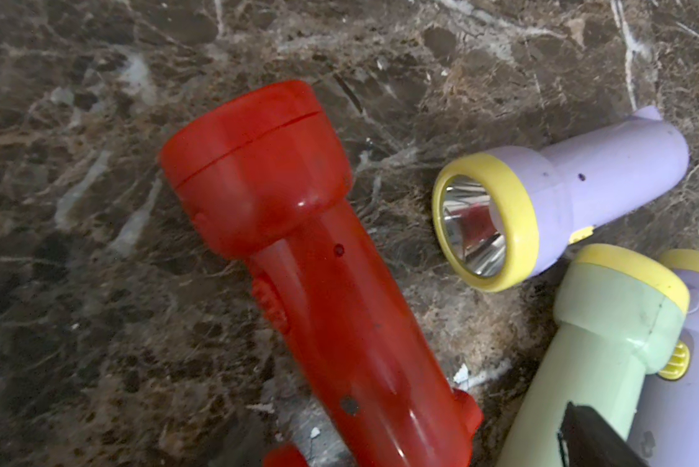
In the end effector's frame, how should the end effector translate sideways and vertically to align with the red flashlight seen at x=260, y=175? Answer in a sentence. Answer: The sideways and vertical offset from the gripper's axis to the red flashlight seen at x=260, y=175 is 0.037 meters to the left and 0.045 meters up.
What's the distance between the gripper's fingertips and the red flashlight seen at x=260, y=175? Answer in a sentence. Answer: The red flashlight seen at x=260, y=175 lies roughly 0.067 meters from the fingertips.
